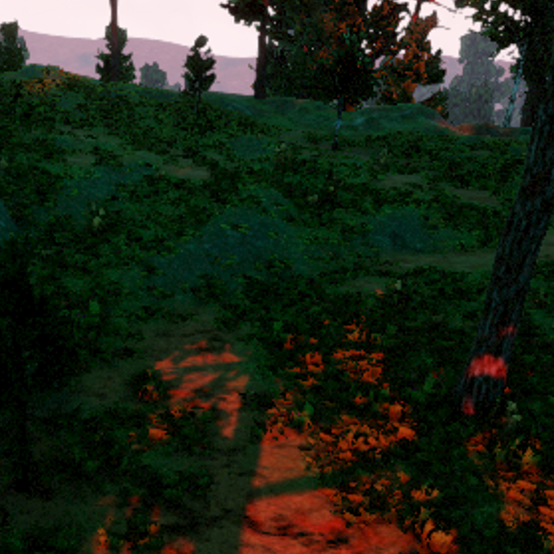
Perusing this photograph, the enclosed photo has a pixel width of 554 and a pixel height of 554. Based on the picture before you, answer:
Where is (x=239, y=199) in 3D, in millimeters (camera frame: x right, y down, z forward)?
(-1235, -2231, 19922)

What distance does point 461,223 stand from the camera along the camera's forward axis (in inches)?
875

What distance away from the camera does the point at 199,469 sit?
9.54 m

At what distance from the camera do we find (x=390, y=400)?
11602 mm

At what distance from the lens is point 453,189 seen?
2718 centimetres

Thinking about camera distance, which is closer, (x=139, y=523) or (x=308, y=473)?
(x=139, y=523)

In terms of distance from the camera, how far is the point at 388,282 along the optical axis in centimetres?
1724

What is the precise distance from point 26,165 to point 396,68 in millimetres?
39666

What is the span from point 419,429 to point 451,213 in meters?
13.5

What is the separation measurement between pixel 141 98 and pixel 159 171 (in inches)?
532

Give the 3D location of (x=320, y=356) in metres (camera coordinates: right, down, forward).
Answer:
(0.85, 1.68, 13.04)

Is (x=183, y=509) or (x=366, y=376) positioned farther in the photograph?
(x=366, y=376)

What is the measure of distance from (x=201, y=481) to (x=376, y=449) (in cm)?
310

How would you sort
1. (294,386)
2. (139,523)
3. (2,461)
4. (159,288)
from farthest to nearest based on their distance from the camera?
(159,288), (294,386), (2,461), (139,523)

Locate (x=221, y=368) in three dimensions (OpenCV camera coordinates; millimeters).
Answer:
(-1186, 1944, 13030)

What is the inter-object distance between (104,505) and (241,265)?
10.3 meters

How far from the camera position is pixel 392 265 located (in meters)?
18.9

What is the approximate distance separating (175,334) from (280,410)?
405cm

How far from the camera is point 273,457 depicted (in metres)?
10.1

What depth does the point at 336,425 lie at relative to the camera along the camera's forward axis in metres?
11.1

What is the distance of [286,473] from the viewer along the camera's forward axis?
974cm

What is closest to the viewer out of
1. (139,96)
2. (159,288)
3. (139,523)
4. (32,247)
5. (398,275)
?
(32,247)

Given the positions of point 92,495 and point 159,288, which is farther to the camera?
point 159,288
